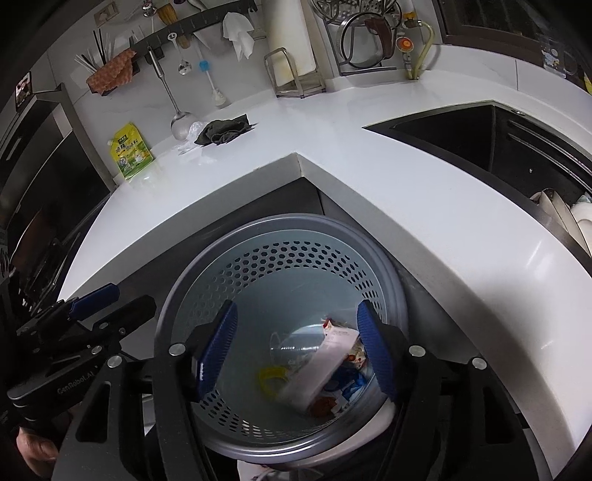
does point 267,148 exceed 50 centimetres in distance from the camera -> nope
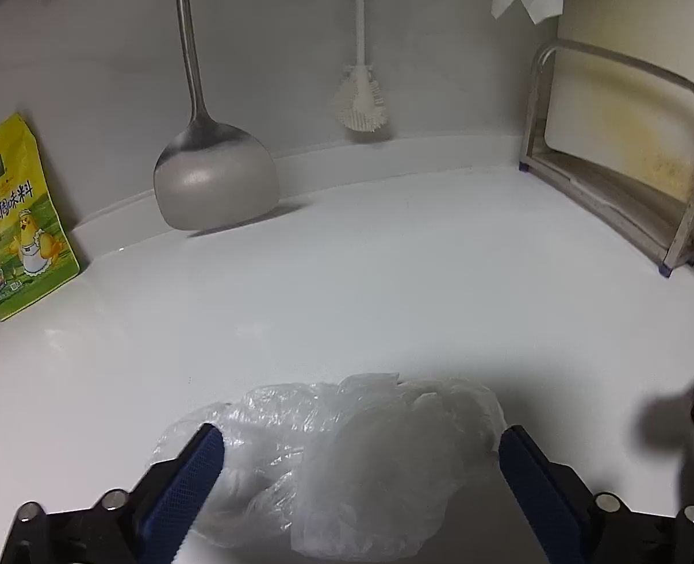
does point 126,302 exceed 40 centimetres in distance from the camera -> nope
